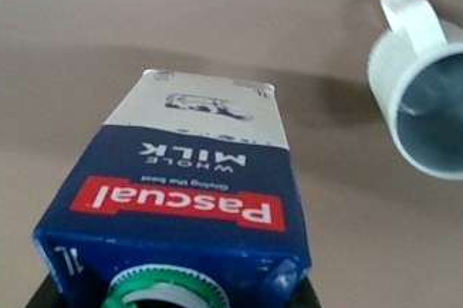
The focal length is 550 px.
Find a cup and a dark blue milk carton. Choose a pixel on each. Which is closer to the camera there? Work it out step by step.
Cup: pixel (458, 101), depth ~ 40.1 cm
Dark blue milk carton: pixel (171, 239), depth ~ 13.6 cm
Comparison: 13.6 < 40.1
Closer: dark blue milk carton
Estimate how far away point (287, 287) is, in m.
0.14
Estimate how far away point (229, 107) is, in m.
0.24
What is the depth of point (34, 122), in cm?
45.3
